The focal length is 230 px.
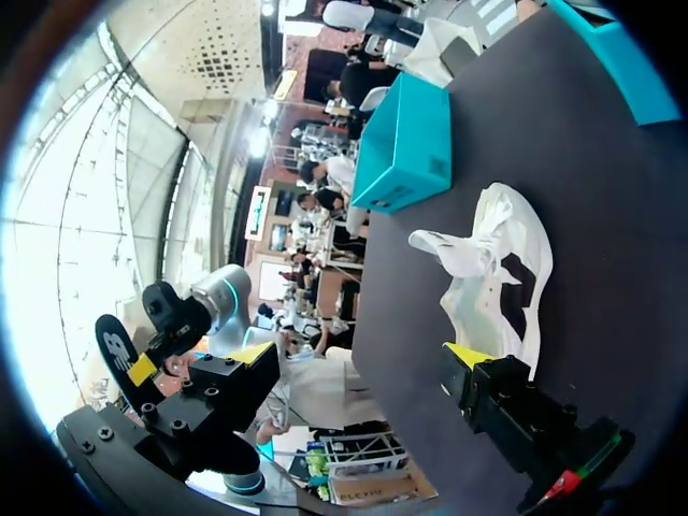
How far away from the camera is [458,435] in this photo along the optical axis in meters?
0.29

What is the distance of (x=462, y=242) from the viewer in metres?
0.22

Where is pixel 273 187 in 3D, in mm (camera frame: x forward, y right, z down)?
(5925, -2474, -2215)

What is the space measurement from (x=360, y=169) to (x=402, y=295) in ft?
1.52

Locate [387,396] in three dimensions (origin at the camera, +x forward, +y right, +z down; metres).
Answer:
(0.588, 0.083, 0.390)

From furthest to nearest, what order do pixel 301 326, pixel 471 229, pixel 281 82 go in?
1. pixel 281 82
2. pixel 301 326
3. pixel 471 229

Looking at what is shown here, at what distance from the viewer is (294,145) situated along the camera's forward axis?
5.62 meters

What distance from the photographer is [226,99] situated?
3953 millimetres

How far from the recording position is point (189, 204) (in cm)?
459.4

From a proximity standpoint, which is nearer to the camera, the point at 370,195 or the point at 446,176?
the point at 446,176

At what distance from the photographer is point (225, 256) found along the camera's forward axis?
19.726ft

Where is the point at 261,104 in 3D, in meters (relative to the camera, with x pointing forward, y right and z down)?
(4.673, -2.701, -4.410)

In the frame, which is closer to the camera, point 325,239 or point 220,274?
point 220,274

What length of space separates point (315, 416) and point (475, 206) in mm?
1093

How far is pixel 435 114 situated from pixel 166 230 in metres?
6.12

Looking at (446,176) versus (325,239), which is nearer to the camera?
(446,176)

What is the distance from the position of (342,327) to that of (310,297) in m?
0.61

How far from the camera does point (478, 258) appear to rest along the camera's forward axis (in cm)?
21.8

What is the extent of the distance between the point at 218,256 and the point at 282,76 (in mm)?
5504

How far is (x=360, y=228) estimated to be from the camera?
2.56 m

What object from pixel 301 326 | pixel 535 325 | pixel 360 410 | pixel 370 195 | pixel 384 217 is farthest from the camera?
pixel 301 326

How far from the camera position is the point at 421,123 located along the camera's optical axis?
41.5 cm

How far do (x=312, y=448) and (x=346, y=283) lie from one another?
1948 mm
